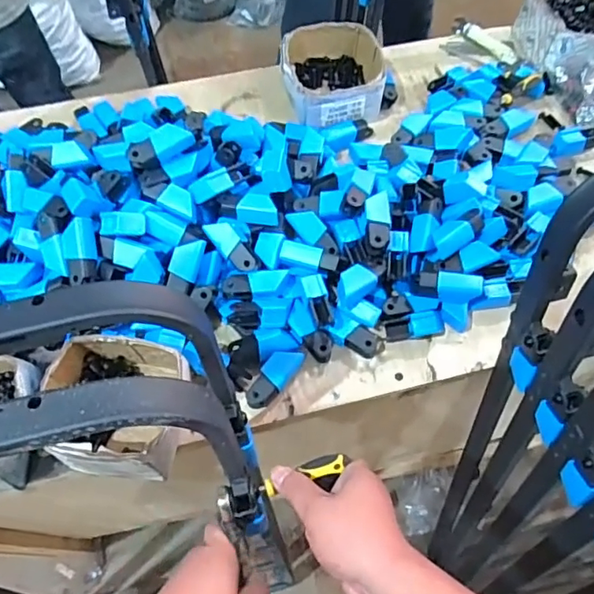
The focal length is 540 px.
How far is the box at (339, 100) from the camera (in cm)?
87.2
